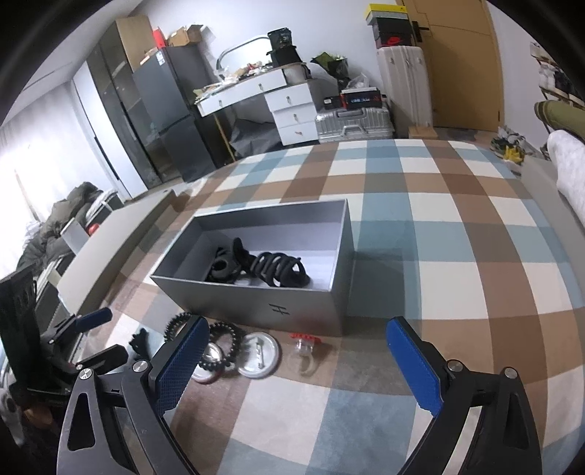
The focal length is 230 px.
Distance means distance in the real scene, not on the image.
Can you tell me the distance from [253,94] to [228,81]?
10.78 inches

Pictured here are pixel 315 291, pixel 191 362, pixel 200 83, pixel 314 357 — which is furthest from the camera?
pixel 200 83

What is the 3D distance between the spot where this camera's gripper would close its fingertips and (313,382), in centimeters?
6.4

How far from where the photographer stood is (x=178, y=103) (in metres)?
1.426

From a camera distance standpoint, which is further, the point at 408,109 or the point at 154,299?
the point at 408,109

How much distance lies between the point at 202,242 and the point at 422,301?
0.808 ft

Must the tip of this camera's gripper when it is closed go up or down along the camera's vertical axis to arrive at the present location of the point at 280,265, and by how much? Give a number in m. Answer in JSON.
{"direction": "up", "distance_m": 0.027}

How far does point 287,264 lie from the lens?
0.595 feet

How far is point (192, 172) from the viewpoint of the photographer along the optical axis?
1.983 meters

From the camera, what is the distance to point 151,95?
4.379 ft

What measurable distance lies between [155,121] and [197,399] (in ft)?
7.755

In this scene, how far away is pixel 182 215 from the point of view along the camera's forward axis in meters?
0.430

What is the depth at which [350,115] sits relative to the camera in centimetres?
114.1

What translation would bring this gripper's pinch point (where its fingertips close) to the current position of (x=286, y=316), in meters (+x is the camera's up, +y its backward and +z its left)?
(-0.010, -0.034, 0.011)

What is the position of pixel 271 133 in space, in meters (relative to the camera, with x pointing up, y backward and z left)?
(1.013, -1.694, 0.230)

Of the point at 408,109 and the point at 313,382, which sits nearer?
the point at 313,382

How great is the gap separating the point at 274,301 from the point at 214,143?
2.120m

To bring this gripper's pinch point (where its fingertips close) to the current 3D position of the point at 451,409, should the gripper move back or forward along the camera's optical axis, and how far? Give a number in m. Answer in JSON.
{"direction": "back", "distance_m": 0.086}

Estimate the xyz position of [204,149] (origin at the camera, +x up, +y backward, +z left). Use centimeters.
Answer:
(95.5, -177.3, 86.8)

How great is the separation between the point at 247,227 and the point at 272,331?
0.381 ft

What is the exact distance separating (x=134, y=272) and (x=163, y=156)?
235.0 centimetres

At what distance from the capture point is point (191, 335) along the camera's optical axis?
88 millimetres

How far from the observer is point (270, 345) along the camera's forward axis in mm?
177

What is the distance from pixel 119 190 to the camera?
2410 millimetres

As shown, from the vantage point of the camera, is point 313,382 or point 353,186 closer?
point 313,382

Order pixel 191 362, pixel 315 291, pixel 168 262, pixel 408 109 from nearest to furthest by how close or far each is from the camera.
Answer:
pixel 191 362
pixel 315 291
pixel 168 262
pixel 408 109

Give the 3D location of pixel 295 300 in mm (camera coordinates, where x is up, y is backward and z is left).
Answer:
(-30, -142, 2)
